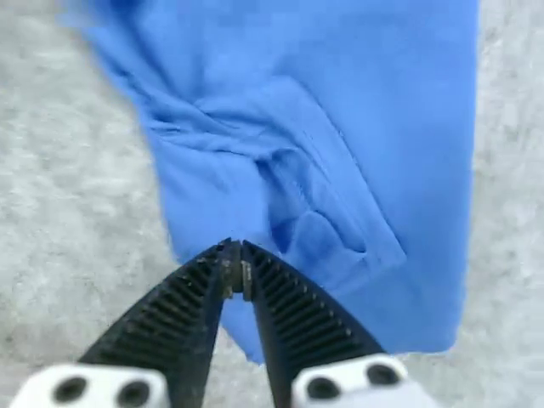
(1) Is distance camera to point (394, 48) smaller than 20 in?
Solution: Yes
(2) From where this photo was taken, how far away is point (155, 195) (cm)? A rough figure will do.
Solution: ~18 cm
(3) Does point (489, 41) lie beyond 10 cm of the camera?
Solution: Yes
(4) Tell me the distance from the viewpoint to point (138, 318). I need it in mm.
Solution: ~93 mm
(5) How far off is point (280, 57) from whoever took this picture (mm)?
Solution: ~159 mm
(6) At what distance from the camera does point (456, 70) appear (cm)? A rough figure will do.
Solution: ~16 cm
